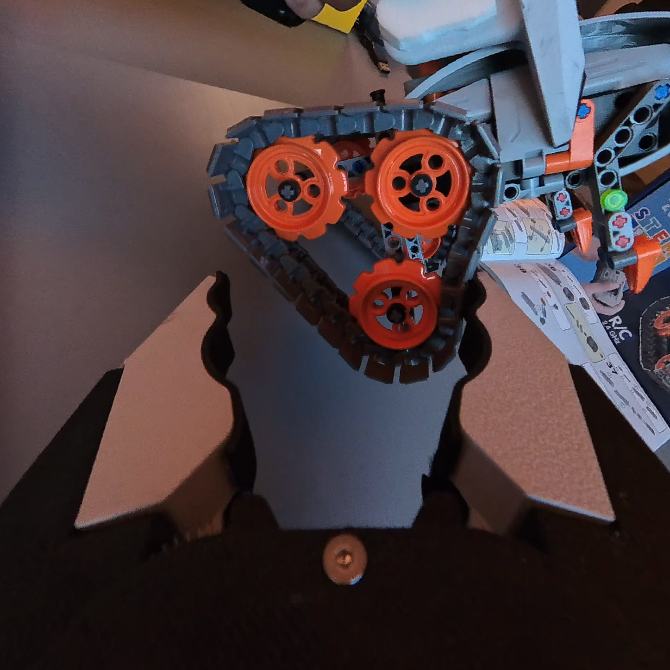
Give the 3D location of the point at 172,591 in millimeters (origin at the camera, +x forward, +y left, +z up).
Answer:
(52, 20, -32)

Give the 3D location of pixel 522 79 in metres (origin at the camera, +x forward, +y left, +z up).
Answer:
(0.123, -0.068, 0.093)

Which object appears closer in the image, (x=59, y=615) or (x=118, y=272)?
(x=59, y=615)

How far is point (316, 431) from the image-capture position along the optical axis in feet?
0.602

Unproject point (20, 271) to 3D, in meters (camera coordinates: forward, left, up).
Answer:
(0.159, 0.130, 0.028)

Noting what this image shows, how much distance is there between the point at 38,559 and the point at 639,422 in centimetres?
37.6

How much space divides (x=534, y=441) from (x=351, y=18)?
49.6cm

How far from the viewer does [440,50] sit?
12.2 centimetres

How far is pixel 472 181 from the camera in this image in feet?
0.360

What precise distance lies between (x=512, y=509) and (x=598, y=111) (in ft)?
0.463

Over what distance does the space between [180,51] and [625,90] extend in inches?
11.52

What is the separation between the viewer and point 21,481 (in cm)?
6.9

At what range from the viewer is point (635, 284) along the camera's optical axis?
142 mm

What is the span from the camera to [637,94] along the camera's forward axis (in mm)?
116

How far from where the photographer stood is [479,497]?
0.234ft

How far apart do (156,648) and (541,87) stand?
0.532 ft

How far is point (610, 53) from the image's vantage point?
115 mm

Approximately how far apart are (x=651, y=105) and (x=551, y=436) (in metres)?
0.127

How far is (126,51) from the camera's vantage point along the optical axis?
0.793 ft
